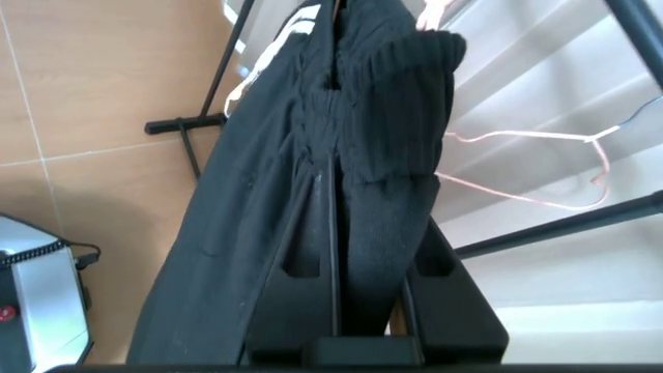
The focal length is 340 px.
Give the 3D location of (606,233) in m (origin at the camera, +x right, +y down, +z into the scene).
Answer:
(0.514, 0.089, 0.607)

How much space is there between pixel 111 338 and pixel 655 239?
4.225 ft

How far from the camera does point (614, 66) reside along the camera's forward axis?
52.7cm

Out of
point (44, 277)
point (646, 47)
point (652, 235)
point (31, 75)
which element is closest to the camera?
point (646, 47)

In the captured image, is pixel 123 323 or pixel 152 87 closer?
pixel 123 323

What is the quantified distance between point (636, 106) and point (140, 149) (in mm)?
1294

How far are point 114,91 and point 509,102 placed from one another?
1229mm

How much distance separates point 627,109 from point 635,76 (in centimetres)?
5.0

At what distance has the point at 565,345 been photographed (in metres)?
0.705

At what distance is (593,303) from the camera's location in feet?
2.113

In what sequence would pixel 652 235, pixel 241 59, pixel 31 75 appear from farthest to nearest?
pixel 241 59 > pixel 31 75 > pixel 652 235

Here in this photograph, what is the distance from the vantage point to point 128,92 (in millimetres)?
1186

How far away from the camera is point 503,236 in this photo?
0.502 m

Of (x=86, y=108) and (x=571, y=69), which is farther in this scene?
(x=86, y=108)

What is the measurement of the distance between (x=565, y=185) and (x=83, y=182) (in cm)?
127.8

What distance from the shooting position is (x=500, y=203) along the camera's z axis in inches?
29.43

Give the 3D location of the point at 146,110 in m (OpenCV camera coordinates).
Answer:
(-0.655, -0.271, 1.199)

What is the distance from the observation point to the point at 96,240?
3.280ft

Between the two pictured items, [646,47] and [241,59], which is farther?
[241,59]

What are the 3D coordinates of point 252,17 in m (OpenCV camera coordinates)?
(-0.301, -0.667, 1.318)

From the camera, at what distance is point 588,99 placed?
569mm

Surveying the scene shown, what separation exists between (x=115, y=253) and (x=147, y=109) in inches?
20.39

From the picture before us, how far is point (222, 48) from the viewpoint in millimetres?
1459
